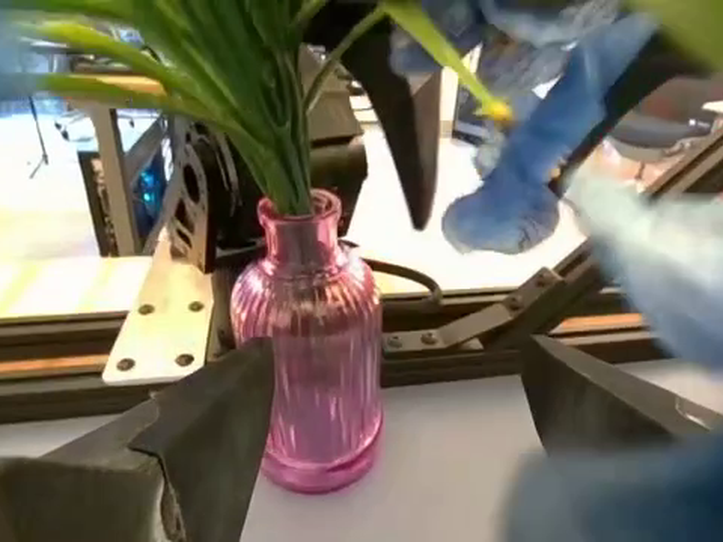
Out of the pink vase @ (312,378) and point (258,374), closest to the camera is point (258,374).
Point (562,410) is at a depth of 0.089 m.
In this image, the depth of point (169,258) is roughly 0.356 m.
